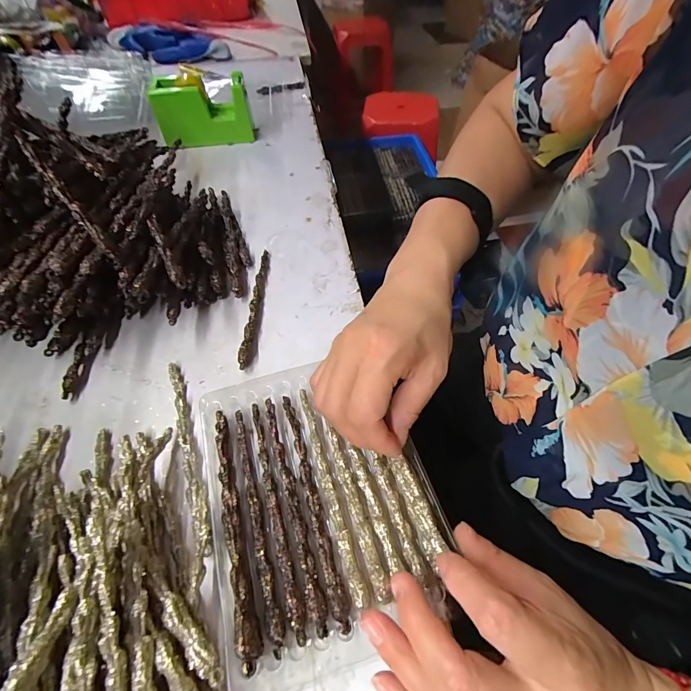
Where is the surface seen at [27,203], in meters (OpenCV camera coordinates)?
(-0.248, -0.111, 0.284)

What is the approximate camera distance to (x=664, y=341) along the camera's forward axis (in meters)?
0.17

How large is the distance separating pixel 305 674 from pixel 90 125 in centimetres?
71.9

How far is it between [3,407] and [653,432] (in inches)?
17.56

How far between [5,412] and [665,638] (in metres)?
0.51

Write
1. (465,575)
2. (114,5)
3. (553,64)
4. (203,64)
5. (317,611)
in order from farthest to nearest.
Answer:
1. (114,5)
2. (203,64)
3. (553,64)
4. (317,611)
5. (465,575)

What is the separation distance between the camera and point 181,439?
270 mm

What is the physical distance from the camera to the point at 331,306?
14.02 inches

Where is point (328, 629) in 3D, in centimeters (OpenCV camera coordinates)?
(-1.0, 15.9, 20.3)

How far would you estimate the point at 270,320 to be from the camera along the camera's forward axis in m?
0.35

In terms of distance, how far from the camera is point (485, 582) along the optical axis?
17.3cm

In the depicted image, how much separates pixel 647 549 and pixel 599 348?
0.15 meters

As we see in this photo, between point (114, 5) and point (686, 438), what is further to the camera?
point (114, 5)

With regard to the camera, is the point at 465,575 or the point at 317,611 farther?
the point at 317,611

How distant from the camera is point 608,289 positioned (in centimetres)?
18.8

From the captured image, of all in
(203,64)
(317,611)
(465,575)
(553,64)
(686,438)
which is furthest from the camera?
(203,64)

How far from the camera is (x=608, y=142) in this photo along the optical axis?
197mm

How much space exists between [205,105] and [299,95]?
206 millimetres

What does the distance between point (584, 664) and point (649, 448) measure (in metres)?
0.10

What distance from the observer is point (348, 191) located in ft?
3.75

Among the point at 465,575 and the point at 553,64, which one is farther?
the point at 553,64

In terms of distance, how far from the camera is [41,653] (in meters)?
0.17

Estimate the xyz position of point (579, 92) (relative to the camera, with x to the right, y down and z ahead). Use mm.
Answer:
(166, -179, 258)
